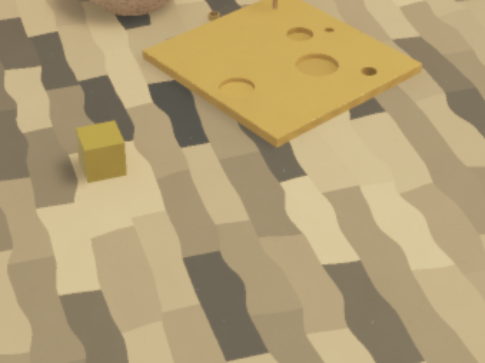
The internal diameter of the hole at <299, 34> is 25mm.
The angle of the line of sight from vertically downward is 52 deg.
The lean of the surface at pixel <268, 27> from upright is 90 deg.
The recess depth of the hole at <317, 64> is 6mm.
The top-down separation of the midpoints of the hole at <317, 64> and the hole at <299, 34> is 53mm.
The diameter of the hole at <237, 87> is 30mm.
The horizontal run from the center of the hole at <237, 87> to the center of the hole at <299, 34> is 104mm.
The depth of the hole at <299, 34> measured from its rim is 6mm.
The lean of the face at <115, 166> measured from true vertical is 0 deg.
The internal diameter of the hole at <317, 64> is 37mm.
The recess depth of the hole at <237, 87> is 4mm.
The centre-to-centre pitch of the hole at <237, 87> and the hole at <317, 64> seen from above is 77mm.
